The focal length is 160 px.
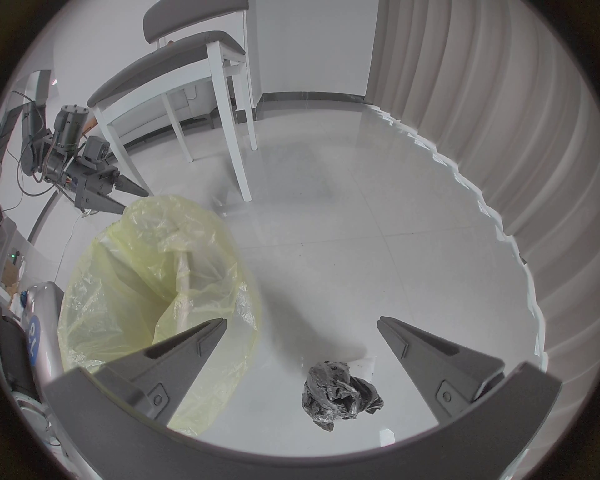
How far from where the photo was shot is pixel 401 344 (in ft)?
0.211

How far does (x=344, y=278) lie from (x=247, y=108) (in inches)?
29.02

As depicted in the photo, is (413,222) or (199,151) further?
(199,151)

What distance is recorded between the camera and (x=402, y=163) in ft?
2.139

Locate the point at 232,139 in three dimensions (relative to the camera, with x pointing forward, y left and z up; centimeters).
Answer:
(32.6, 15.7, 24.0)

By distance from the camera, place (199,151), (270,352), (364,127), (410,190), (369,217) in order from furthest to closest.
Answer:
1. (364,127)
2. (199,151)
3. (410,190)
4. (369,217)
5. (270,352)

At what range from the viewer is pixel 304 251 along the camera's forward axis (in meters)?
0.393

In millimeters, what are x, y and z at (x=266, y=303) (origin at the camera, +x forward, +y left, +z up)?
(325, 70, -132)

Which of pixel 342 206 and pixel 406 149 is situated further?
pixel 406 149

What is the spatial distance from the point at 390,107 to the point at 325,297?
169.6cm

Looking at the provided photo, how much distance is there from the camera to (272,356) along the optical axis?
26.8cm

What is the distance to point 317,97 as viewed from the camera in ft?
4.453

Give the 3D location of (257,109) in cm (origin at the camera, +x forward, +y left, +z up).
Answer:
(118.6, 37.5, 118.7)

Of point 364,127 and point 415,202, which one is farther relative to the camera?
point 364,127

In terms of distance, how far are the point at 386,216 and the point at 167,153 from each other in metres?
1.254

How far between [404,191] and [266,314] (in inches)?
24.17

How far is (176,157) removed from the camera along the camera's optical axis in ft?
2.380

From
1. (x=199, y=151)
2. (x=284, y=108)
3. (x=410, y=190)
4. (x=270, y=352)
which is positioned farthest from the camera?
(x=284, y=108)

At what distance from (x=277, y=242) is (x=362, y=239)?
22.2cm

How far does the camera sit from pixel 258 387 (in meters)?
0.232

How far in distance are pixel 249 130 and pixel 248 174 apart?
24.1 centimetres

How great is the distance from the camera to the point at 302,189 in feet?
1.717

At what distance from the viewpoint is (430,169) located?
2.120 ft
